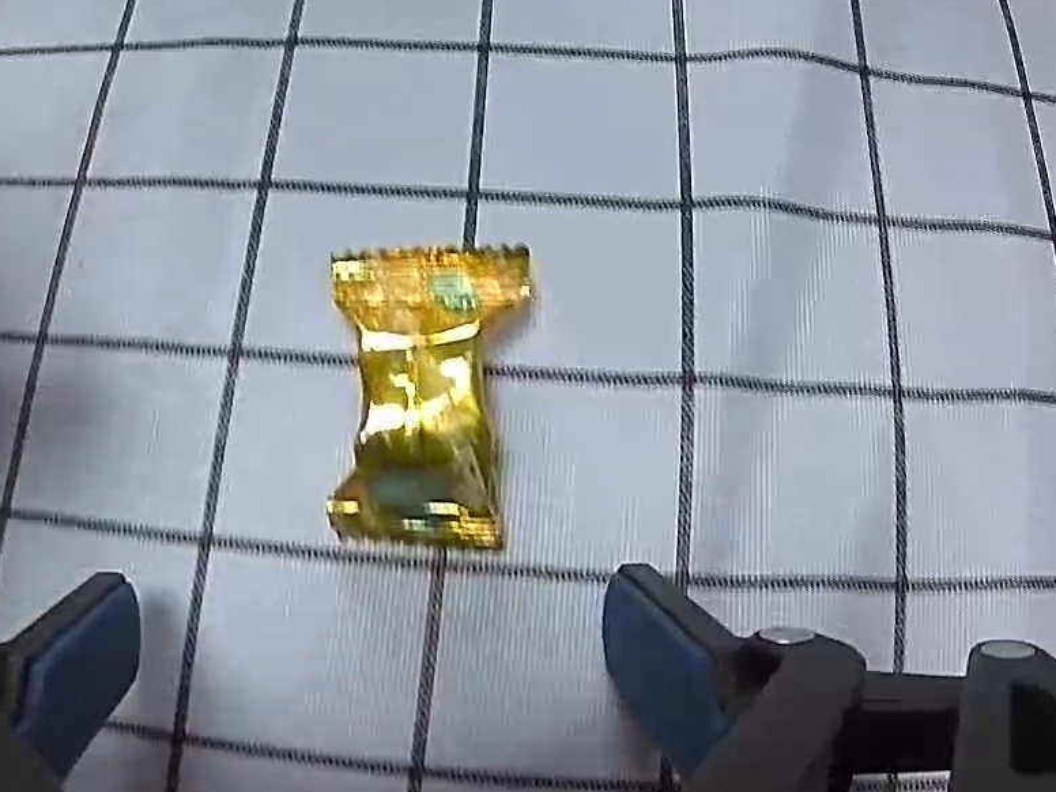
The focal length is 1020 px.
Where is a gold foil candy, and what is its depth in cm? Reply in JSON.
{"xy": [423, 399], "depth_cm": 17.1}
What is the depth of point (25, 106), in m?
0.215
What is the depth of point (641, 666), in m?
0.122
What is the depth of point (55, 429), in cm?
18.7
